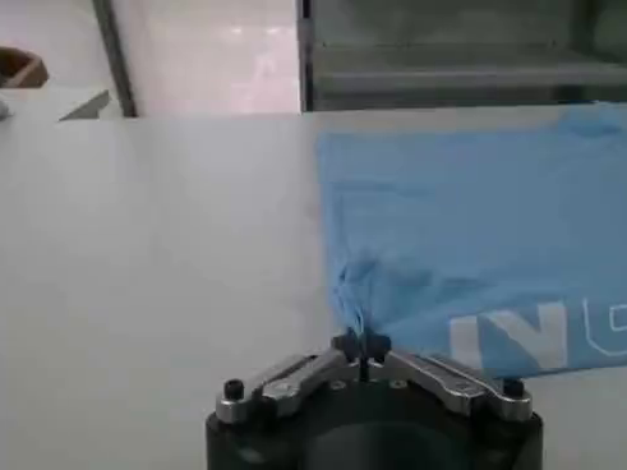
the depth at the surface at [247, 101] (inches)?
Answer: ~65.9 in.
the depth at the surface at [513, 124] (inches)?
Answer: ~19.4 in.
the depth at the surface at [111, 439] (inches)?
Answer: ~7.3 in.
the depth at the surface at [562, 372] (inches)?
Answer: ~8.0 in.
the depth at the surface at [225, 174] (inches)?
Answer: ~16.0 in.
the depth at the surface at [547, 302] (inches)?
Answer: ~9.3 in.
